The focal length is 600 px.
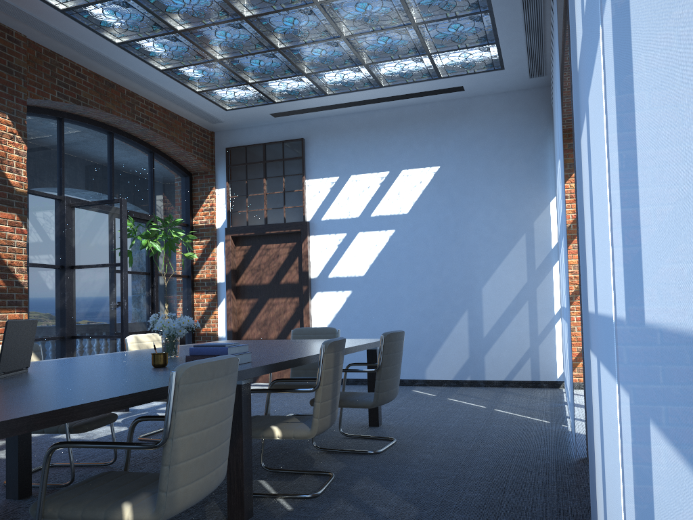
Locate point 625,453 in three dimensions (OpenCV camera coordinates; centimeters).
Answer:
(52, 32, 112)

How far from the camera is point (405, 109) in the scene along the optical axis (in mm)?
8626

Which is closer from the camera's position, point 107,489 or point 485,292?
point 107,489

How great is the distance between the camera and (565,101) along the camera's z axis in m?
7.17

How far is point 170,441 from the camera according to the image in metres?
2.13

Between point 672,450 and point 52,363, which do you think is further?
point 52,363

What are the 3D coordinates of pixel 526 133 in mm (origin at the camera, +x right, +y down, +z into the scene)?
(2418, -2021, 8071)

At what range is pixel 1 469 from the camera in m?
4.38

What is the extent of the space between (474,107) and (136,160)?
189 inches

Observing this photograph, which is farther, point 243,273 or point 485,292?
point 243,273

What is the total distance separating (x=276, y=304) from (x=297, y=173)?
2019 millimetres

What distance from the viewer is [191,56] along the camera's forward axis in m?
6.81

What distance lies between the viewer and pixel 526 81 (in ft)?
25.6

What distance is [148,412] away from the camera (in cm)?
681

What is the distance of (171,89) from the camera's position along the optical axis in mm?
7756

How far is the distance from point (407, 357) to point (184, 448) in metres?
6.49

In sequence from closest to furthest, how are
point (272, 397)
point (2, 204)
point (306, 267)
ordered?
point (2, 204), point (272, 397), point (306, 267)

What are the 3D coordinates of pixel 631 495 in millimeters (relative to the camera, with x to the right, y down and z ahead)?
(504, 375, 1062)

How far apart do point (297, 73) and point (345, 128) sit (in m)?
1.67

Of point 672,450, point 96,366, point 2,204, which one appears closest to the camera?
point 672,450

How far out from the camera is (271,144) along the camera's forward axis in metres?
9.24

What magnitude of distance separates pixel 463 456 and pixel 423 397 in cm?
299

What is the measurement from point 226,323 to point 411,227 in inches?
129
